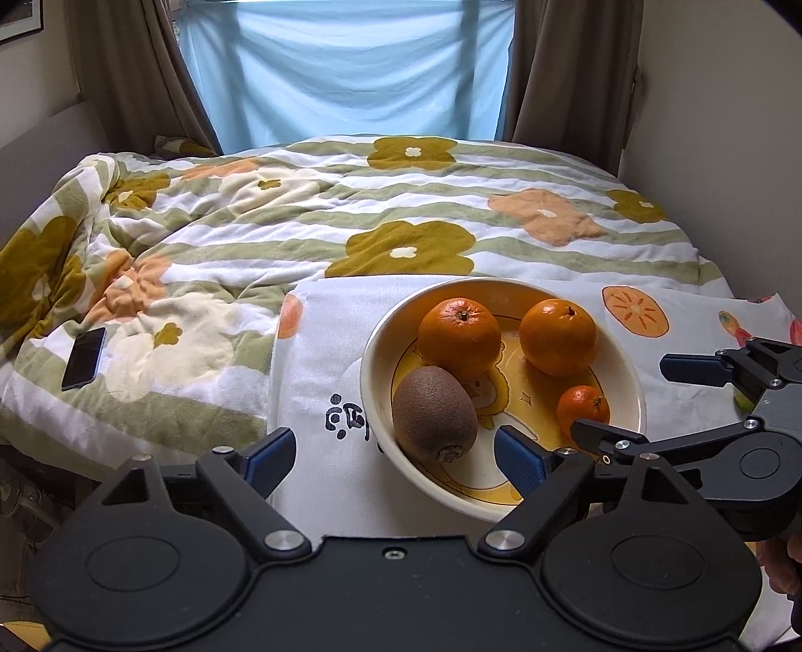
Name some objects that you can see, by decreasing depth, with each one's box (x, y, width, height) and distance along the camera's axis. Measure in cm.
- light blue curtain: [178, 0, 336, 153]; 110.4 cm
- bed: [0, 136, 732, 343]; 60.8 cm
- black smartphone: [61, 328, 45, 63]; 48.6 cm
- white printed tablecloth: [268, 275, 531, 374]; 21.7 cm
- round white bowl: [360, 278, 286, 244]; 21.2 cm
- brown kiwi fruit: [391, 366, 87, 97]; 20.5 cm

